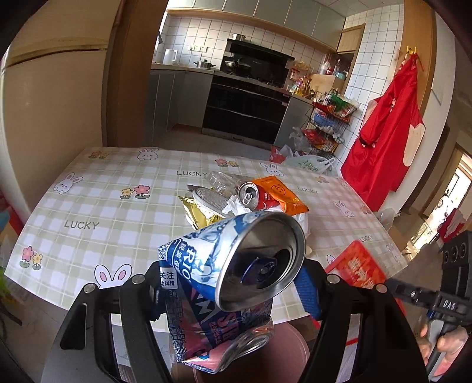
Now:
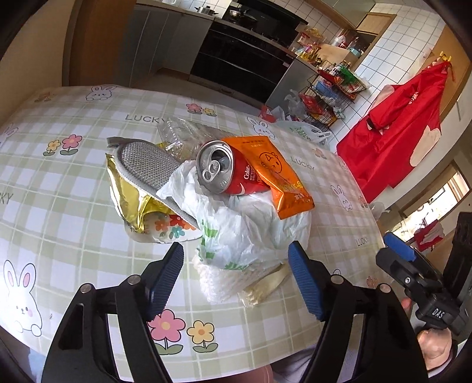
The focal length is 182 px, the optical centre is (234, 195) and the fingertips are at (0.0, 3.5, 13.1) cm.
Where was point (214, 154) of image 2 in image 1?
[247, 190]
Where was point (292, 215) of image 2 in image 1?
[294, 214]
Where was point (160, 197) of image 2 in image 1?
[224, 212]
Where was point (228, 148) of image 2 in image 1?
[254, 185]
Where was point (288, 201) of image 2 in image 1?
[290, 207]
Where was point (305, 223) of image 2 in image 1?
[302, 218]
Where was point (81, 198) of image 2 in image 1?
[163, 224]
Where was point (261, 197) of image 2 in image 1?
[275, 208]
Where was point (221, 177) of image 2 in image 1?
[252, 201]
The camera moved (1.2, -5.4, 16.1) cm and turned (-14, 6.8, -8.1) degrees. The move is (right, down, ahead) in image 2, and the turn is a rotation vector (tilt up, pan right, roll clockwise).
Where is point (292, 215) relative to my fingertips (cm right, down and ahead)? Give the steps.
Match in image 1: (294, 214)
Lens distortion: small
Without the rotation = (294, 214) rotated by (14, -6.8, 8.1) degrees = (271, 176)
Shift in y = 176 - 215 = -39 px
Pixels from centre = 176 - 195 = -19 px
Depth = (focal length * move down - pixels from centre * move ahead) / shift = (182 * (-5.4) - (-19) * 16.1) / (-39) = (-982.8 - (-305.9)) / (-39) = -676.9 / (-39) = 17.4 cm
Right of the camera: about 5.8 cm
Down from the camera: about 1.9 cm
From the fingertips = (right, down, depth) - fingertips = (5.8, 1.9, 17.4) - (0.0, 3.5, 13.1) = (5.8, -1.6, 4.3) cm
Is that point where the fingertips would close? no
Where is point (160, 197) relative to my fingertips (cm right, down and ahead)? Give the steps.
Match in image 1: (224, 212)
Lens distortion: too large to triangulate
Estimated depth: about 15.3 cm
Right of the camera: about -6.6 cm
Down from the camera: about 0.1 cm
From the fingertips = (right, down, depth) - fingertips = (-6.6, 0.1, 15.3) - (0.0, 3.5, 13.1) = (-6.6, -3.4, 2.2) cm
Is that point where the fingertips would close? no
